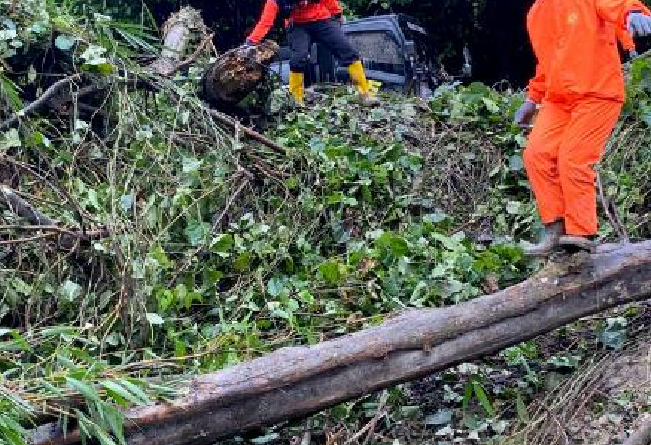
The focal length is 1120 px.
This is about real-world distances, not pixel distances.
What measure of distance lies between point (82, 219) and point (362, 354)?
5.31 feet

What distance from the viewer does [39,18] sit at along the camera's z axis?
19.2 ft

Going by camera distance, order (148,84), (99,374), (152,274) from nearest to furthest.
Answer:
(99,374)
(152,274)
(148,84)

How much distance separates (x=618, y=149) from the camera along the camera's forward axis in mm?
5731

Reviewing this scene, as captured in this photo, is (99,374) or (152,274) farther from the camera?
(152,274)

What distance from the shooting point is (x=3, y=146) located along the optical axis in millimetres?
5415

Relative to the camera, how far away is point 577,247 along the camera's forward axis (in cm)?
444

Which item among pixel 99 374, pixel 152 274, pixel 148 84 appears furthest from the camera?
pixel 148 84

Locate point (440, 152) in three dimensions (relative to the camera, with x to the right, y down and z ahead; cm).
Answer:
(63, -38, 613)

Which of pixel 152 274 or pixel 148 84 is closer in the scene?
pixel 152 274

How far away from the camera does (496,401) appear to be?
4653 millimetres

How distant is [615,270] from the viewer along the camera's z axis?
4.52 meters

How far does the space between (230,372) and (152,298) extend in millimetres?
878

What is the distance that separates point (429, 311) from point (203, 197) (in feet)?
5.23

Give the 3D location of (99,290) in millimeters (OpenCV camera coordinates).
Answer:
(-1019, 309, 5062)

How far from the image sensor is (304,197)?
5705mm

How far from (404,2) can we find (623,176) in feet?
18.9

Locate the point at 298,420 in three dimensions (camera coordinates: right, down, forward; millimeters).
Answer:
(-107, 789, 4457)

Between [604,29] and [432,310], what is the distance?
4.30 feet

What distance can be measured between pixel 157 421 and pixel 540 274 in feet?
5.33

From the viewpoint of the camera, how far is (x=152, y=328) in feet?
16.2

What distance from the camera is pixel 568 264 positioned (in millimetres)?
4476

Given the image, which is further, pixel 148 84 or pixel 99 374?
pixel 148 84
